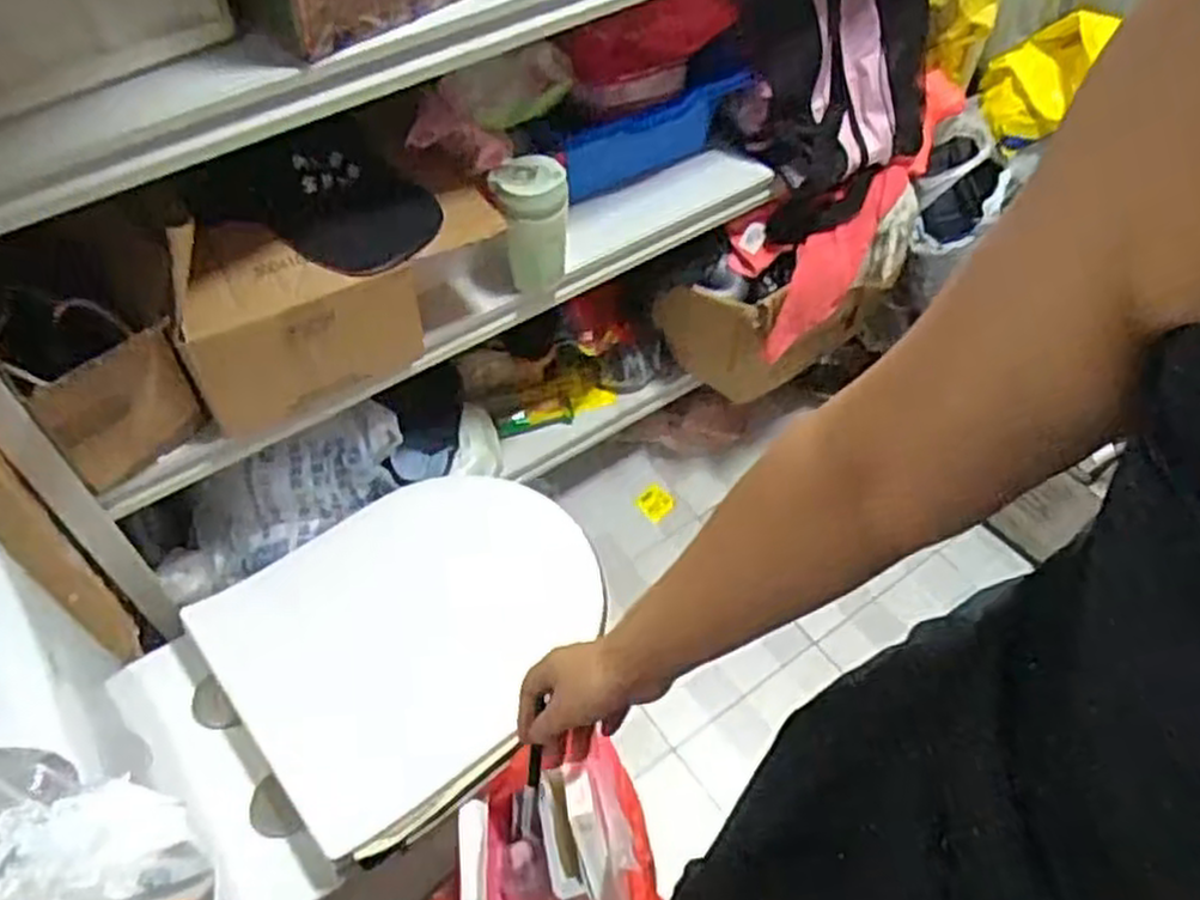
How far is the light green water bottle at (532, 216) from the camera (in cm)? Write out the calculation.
Edges: (513, 157), (551, 291)
True size ≈ 16.4 cm
Size in the image = sqrt((551 - 513)^2 + (291 - 157)^2) = 139 px
Focal length ≈ 920 px
Distance = focal length * true size / size in the image = 920 * 16.4 / 139 = 108.5 cm
